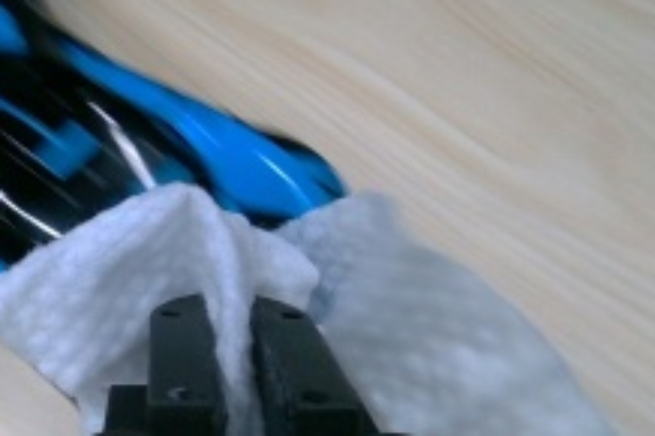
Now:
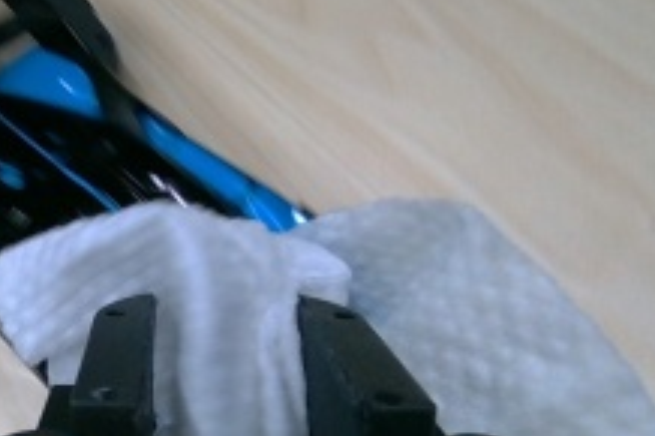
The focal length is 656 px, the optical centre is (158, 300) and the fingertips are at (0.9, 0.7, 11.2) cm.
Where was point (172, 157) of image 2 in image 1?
[98, 80]
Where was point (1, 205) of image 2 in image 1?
out of view
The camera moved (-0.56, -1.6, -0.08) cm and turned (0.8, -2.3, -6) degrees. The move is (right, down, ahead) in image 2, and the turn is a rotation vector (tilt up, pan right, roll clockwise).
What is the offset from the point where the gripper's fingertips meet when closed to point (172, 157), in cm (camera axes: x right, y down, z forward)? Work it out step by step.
Same point in image 1: (98, 80)
Lens distortion: small
With the camera's turn undone = (98, 80) rotated by (-0.8, 2.3, 6) degrees = (147, 87)
Disparity in y = 87 - 157 = -70 px
Pixels from centre = 87 - 300 = -213 px
Depth = (focal length × move down - pixels from centre × move ahead) / disparity = (656 × (-1.6) - (-213) × (-0.08)) / (-70) = (-1049.6 - 17.04) / (-70) = -1066.64 / (-70) = 15.2 cm
Right of the camera = (x - centre x) × depth / focal length = (172 - 158) × 15.2 / 656 = 0.3 cm
Down from the camera = (y - centre y) × depth / focal length = (157 - 300) × 15.2 / 656 = -3.3 cm
Offset = (right, down, depth) - fingertips = (0.3, -3.3, 15.2) - (0.9, 0.7, 11.2) = (-0.6, -4.0, 4.0) cm
Between the fingers? no
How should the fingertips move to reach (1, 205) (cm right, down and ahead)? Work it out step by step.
Same point in image 1: out of view, so can't triangulate
Depth ≈ 15.2 cm
Right of the camera = (x - centre x) × depth / focal length = (1 - 158) × 15.2 / 656 = -3.6 cm
Down from the camera = (y - centre y) × depth / focal length = (205 - 300) × 15.2 / 656 = -2.2 cm
Offset = (right, down, depth) - fingertips = (-3.6, -2.2, 15.2) - (0.9, 0.7, 11.2) = (-4.5, -2.9, 4.0) cm
Between the fingers? no
